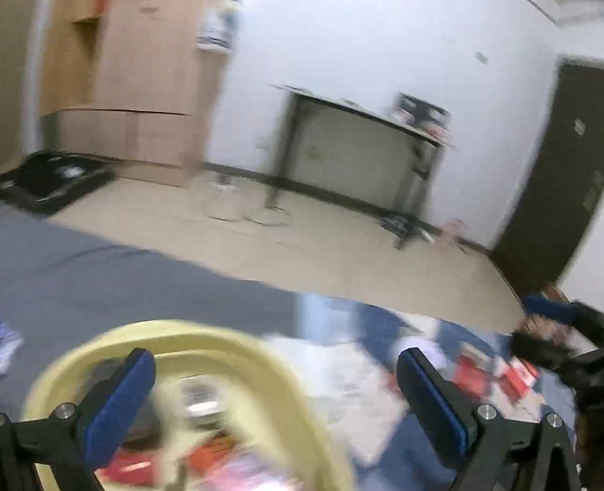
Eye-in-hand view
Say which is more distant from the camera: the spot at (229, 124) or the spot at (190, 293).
The spot at (229, 124)
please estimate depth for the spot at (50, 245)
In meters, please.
0.32 meters
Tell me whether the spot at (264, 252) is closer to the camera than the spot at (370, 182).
Yes
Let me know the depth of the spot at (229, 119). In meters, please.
1.84 meters
